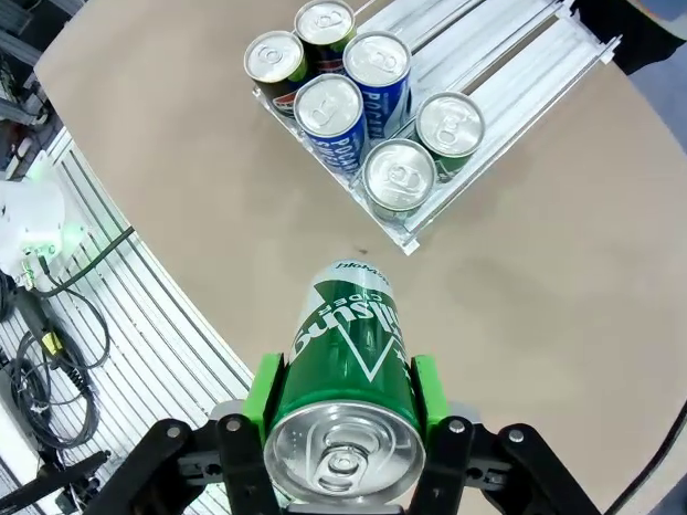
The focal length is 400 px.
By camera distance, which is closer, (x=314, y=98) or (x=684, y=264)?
(x=314, y=98)

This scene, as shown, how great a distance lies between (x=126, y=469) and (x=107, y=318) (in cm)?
63.1

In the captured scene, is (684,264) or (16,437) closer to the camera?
(684,264)

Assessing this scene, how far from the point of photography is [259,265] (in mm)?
433

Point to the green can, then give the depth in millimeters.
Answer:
(347, 345), 126 millimeters

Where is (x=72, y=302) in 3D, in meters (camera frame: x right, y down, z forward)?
(-0.499, 0.080, 0.610)

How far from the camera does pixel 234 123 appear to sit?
437 millimetres

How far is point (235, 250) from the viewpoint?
17.15 inches

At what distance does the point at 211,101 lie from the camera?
0.440 m

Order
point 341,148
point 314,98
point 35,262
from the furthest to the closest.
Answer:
1. point 35,262
2. point 341,148
3. point 314,98

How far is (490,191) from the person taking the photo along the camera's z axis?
15.85 inches

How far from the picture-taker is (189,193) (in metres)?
0.443

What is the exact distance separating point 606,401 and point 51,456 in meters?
1.002

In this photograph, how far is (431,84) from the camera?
40.5 cm

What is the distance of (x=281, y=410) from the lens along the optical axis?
10.6cm

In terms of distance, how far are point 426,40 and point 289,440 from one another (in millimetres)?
441

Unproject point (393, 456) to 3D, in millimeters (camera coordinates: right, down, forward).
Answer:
(14, 57, 103)

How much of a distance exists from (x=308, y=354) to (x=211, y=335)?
1.646 ft
